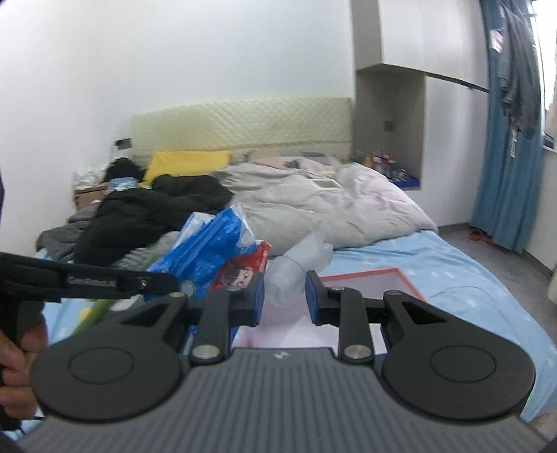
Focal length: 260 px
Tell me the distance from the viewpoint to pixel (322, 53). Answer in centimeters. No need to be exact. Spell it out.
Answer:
one hundred seventy-eight centimetres
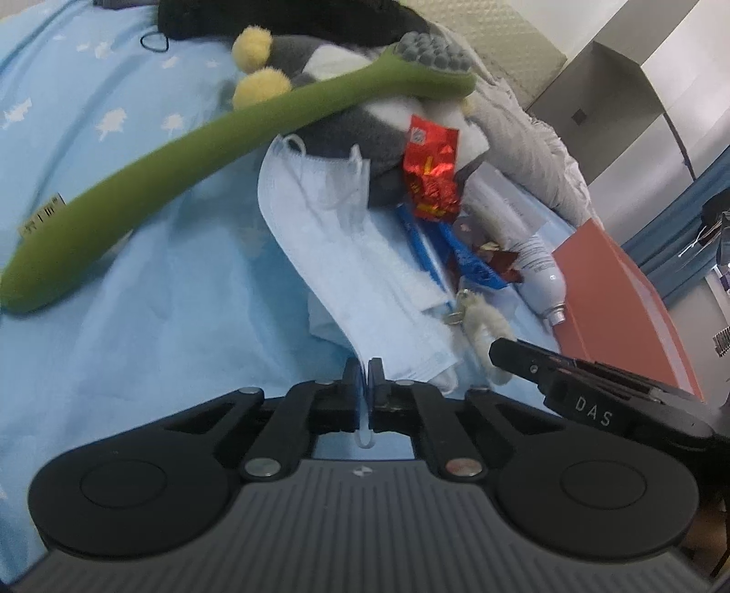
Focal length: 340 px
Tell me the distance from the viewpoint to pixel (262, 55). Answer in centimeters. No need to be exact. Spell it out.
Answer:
twenty-five centimetres
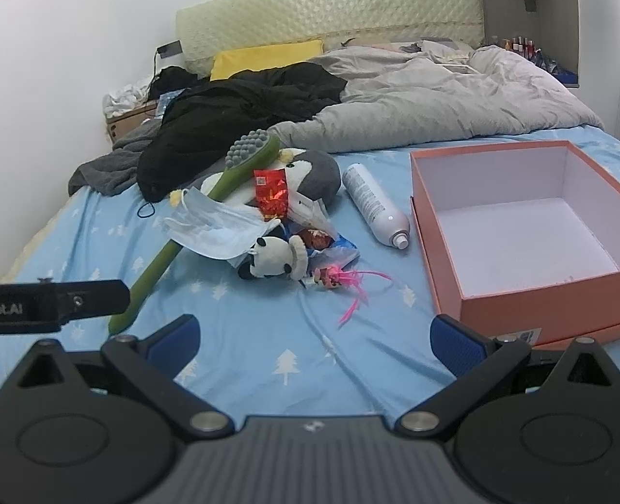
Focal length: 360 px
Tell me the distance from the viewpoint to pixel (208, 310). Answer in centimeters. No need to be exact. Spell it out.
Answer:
fifty-two centimetres
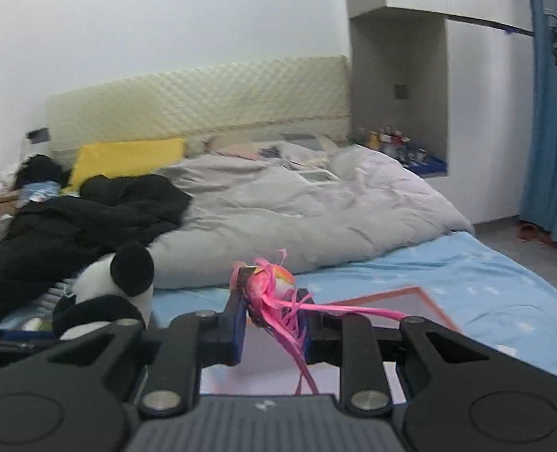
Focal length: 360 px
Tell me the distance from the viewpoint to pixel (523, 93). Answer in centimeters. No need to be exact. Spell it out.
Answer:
one hundred sixty-nine centimetres
